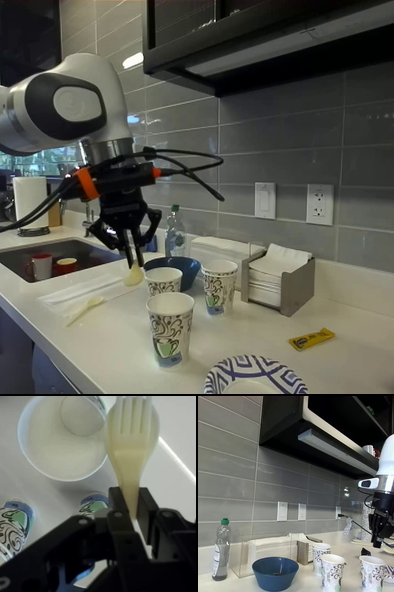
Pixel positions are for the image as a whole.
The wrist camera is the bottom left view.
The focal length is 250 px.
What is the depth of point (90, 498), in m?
0.361
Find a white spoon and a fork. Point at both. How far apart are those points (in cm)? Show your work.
White spoon: pixel (111, 425), depth: about 18.4 cm
Fork: pixel (131, 441), depth: about 17.9 cm
Difference in the image plane: about 1.8 cm
Depth difference = 18.4 - 17.9 = 0.5 cm
Distance = sqrt(difference in the image plane^2 + depth difference^2) = sqrt(1.8^2 + 0.5^2) = 1.9 cm
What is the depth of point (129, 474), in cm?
17.6
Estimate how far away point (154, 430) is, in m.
0.186
